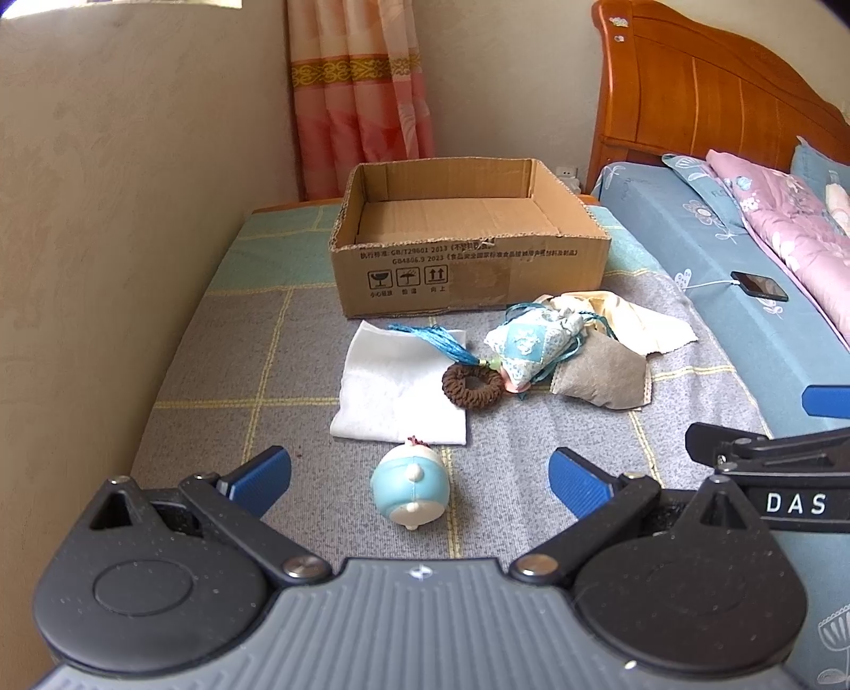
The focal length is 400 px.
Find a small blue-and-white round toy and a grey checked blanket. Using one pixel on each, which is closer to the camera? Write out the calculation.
Small blue-and-white round toy: pixel (410, 491), depth ≈ 20.7 cm
Grey checked blanket: pixel (223, 372), depth ≈ 33.0 cm
Compare the depths: 20.7 < 33.0
Closer: small blue-and-white round toy
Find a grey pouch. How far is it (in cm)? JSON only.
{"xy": [603, 380], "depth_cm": 28.0}
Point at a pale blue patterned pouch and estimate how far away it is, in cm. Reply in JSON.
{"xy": [526, 348], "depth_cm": 28.5}
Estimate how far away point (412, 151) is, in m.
0.91
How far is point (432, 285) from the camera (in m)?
0.35
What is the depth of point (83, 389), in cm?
22.5
